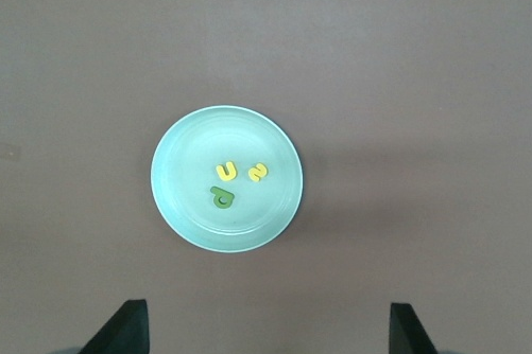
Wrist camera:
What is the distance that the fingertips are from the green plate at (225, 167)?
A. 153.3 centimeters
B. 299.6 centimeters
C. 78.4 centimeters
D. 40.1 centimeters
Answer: D
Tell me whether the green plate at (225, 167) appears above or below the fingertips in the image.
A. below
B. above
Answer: B
